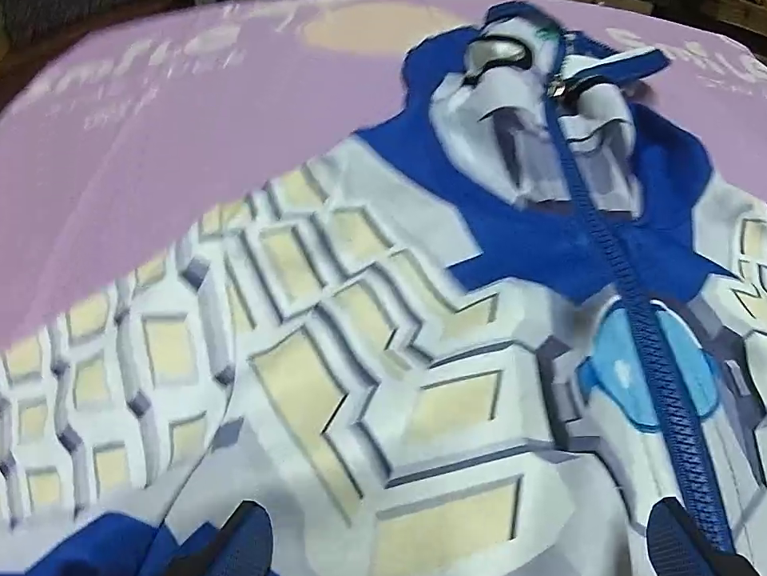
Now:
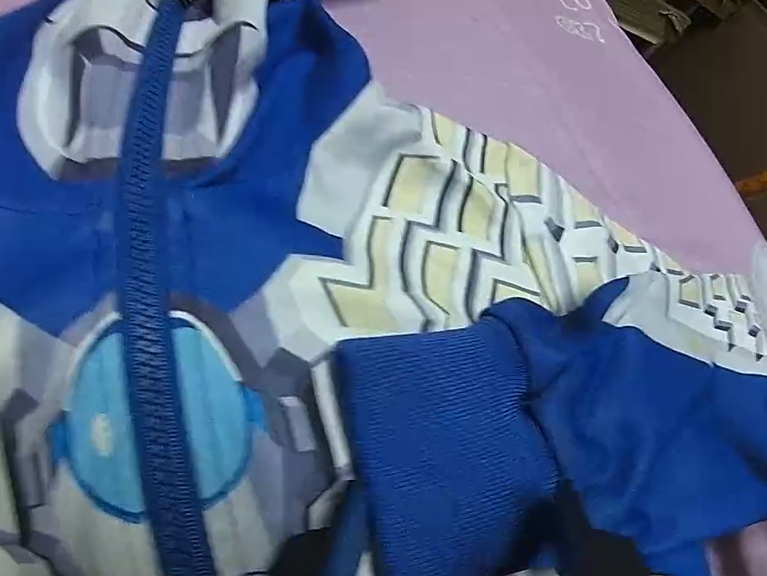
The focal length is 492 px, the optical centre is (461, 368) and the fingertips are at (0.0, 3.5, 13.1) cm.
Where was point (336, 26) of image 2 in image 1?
[675, 127]
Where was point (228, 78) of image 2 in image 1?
[622, 157]
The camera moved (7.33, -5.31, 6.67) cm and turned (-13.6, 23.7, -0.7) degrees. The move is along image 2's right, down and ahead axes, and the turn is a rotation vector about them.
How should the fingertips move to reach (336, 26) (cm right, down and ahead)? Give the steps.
Same point in image 1: (675, 127)
Lens distortion: too large to triangulate
Estimated depth: about 15.1 cm
Right of the camera: about -4.8 cm
Down from the camera: about -13.1 cm
From the fingertips = (right, down, depth) - fingertips = (-4.8, -13.1, 15.1) - (0.0, 3.5, 13.1) = (-4.8, -16.6, 2.0) cm
Between the fingers? no
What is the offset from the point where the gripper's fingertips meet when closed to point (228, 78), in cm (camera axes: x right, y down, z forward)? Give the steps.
Same point in image 1: (622, 157)
Lens distortion: too large to triangulate
Estimated depth: about 13.3 cm
Right of the camera: about -8.0 cm
Down from the camera: about -9.9 cm
From the fingertips = (right, down, depth) - fingertips = (-8.0, -9.9, 13.3) - (0.0, 3.5, 13.1) = (-8.0, -13.4, 0.2) cm
Between the fingers? no
